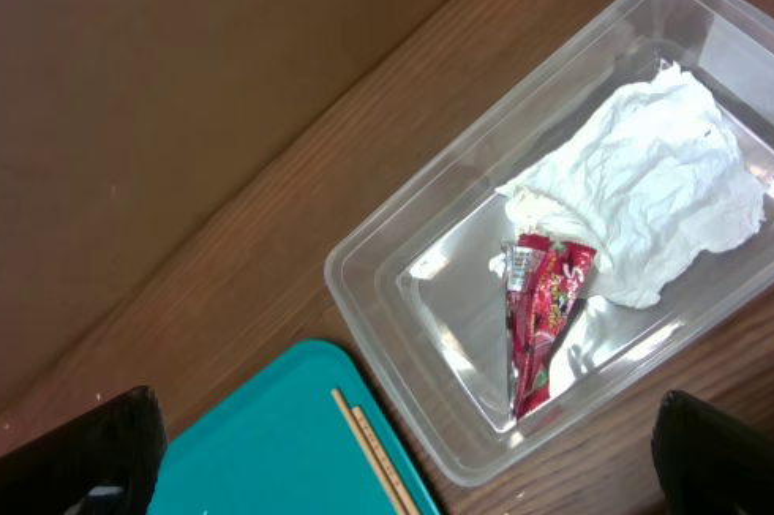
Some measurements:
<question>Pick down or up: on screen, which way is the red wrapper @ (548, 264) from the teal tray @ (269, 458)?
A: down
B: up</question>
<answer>B</answer>
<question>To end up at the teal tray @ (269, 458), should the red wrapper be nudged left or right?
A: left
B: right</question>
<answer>A</answer>
